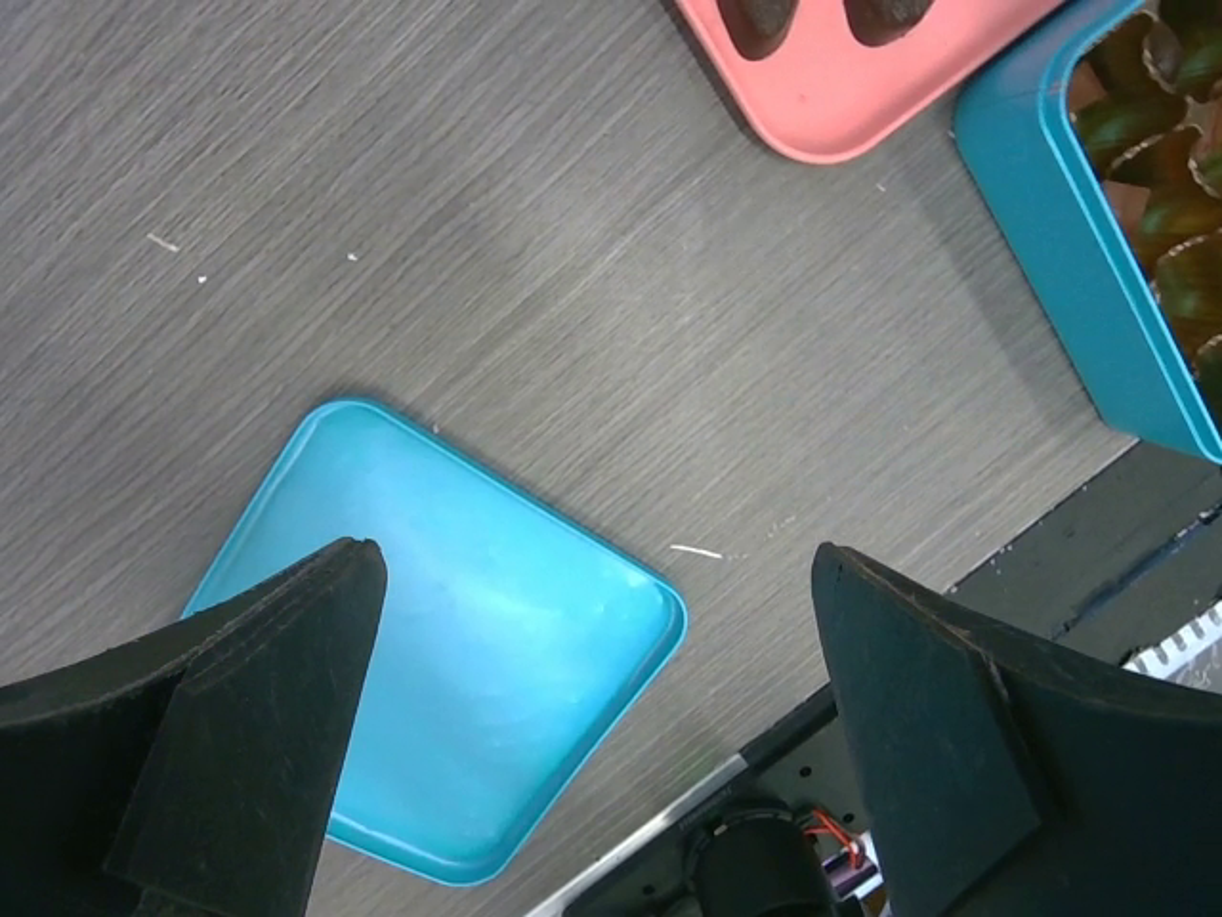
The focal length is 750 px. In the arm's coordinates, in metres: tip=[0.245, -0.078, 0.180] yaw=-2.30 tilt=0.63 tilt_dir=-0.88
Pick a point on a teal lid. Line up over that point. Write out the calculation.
Teal lid: pixel (440, 631)
Going straight down, the gripper lands at: (557, 407)
Offset right in the picture ≈ -0.053 m
Offset up in the picture ≈ -0.098 m
Picture right, in the arm's axes = (cos(yaw), sin(yaw)) = (cos(-2.30), sin(-2.30)) = (-0.666, -0.746)
Picture up, in the arm's axes = (-sin(yaw), cos(yaw)) = (0.746, -0.666)
Move = offset right × picture right + offset up × picture up = -0.053 × (-0.666, -0.746) + (-0.098) × (0.746, -0.666) = (-0.038, 0.105) m
Target = tip + move = (0.245, -0.078) + (-0.038, 0.105) = (0.207, 0.027) m
Length of the move = √((-0.038)² + 0.105²) = 0.112 m
Lined up before moving (within 0.02 m)? 0.112 ≥ 0.02, so no
